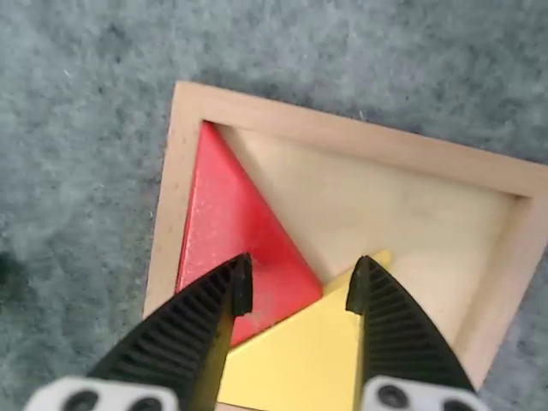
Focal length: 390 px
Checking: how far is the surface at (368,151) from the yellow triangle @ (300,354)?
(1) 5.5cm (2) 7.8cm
(2) 7.8cm
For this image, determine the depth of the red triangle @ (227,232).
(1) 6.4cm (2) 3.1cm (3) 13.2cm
(3) 13.2cm
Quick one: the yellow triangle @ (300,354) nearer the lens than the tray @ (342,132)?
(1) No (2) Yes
(1) No
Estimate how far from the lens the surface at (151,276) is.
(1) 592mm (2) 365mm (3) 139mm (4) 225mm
(3) 139mm
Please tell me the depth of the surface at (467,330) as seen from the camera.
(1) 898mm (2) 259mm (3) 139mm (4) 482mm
(3) 139mm
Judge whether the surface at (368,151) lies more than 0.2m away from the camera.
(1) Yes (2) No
(2) No
